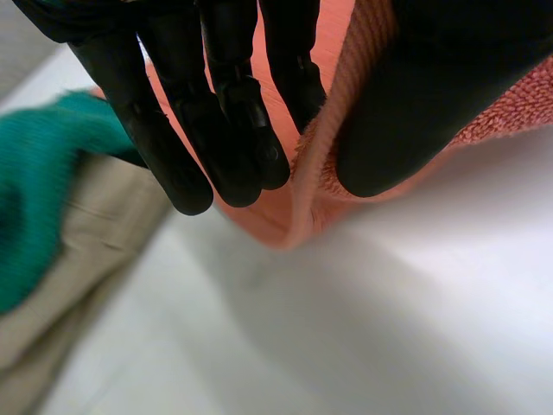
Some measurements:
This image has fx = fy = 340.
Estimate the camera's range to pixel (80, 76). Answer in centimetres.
49.5cm
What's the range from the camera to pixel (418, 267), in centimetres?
23.0cm
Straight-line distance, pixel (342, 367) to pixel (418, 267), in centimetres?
8.3cm
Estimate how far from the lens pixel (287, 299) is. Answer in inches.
9.7in
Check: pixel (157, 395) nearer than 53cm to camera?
Yes
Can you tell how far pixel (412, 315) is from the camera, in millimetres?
220mm
